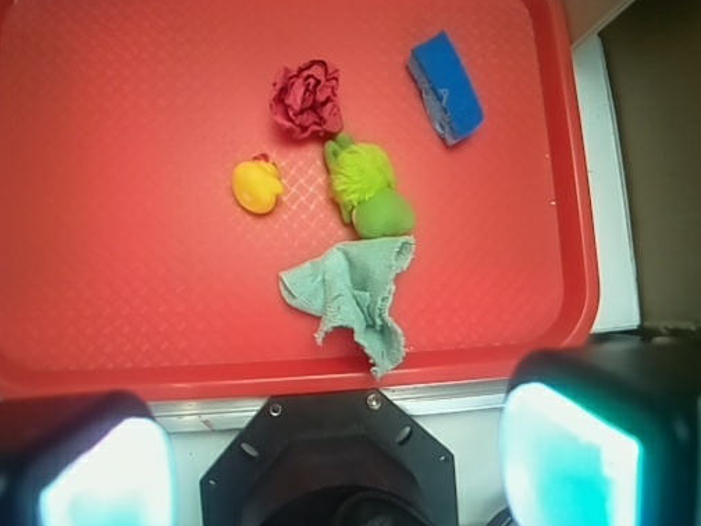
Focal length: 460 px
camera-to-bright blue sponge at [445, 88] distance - 0.292 metres
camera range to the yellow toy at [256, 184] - 0.270 metres
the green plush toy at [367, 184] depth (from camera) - 0.275 metres
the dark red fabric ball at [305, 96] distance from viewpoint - 0.263 metres
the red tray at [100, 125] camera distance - 0.284 metres
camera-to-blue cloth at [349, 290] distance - 0.269 metres
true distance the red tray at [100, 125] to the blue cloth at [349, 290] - 0.191 metres
